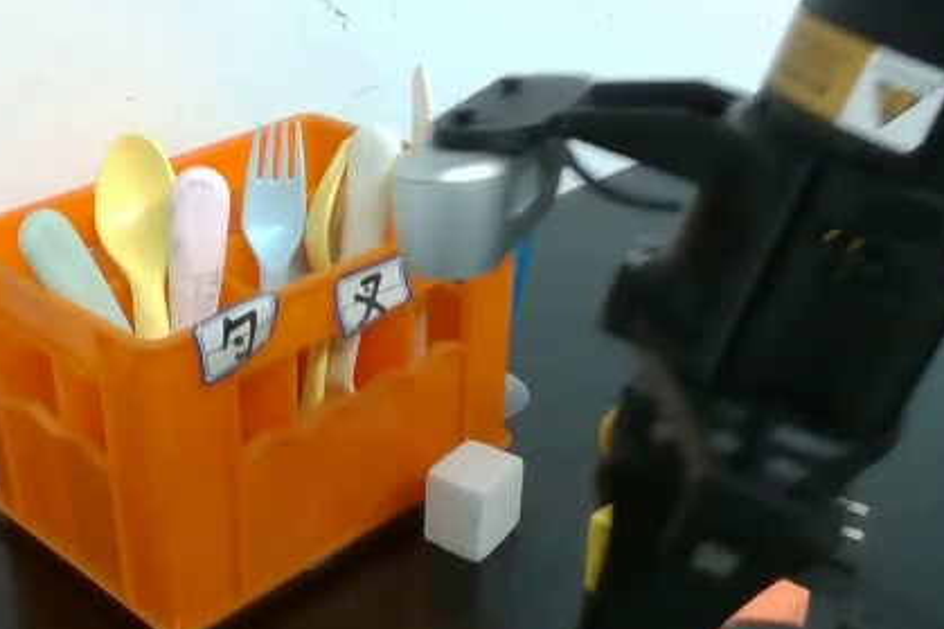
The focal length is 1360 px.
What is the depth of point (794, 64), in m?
0.27
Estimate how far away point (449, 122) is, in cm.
28.4
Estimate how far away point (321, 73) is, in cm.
74.5
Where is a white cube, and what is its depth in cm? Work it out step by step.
Location: (476, 485)
Opposite edges: (474, 443), (474, 560)
Apparent size = 560 − 443 = 117 px
Real size ≈ 4.9 cm
Distance from the camera = focal length × real size / apparent size = 1360 × 4.9 / 117 = 57.0 cm
